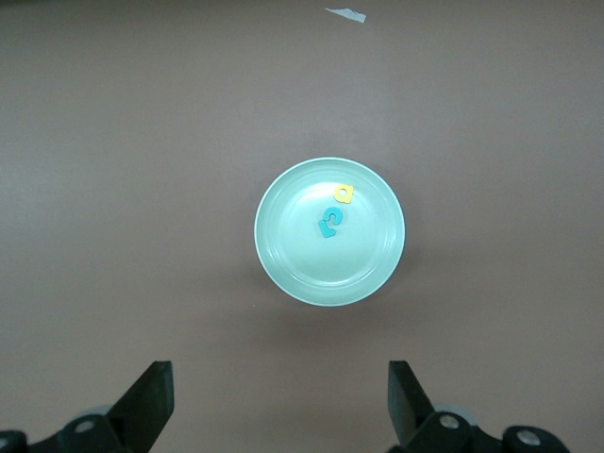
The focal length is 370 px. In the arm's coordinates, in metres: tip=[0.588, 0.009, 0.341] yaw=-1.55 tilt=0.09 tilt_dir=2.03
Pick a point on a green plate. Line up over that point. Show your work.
Green plate: at (330, 238)
Going straight down, the gripper lands at: (318, 244)
Offset right in the image ≈ 0.017 m
Offset up in the image ≈ 0.008 m
Image right, in the arm's axes = (cos(yaw), sin(yaw)) = (cos(-1.55), sin(-1.55)) = (0.021, -1.000)
Image up, in the arm's axes = (-sin(yaw), cos(yaw)) = (1.000, 0.021)
Move = offset right · image right + offset up · image up = 0.017 · (0.021, -1.000) + 0.008 · (1.000, 0.021) = (0.008, -0.017) m
New position = tip + move = (0.588, 0.009) + (0.008, -0.017) = (0.596, -0.008) m
Length of the move = √(0.008² + (-0.017)²) = 0.019 m
Already lined up (within 0.02 m)? 0.019 < 0.02, so yes
